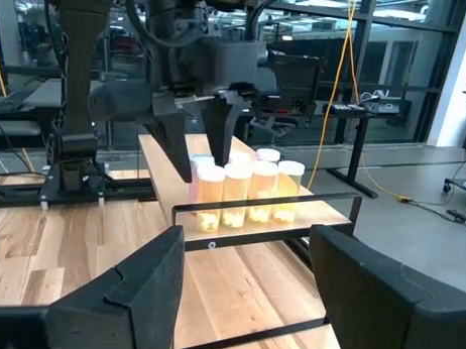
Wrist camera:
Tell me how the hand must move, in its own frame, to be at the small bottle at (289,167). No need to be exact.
Right: 2 in; down: 2 in; forward: 9 in
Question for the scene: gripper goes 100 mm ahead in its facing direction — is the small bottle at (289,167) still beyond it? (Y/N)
Y
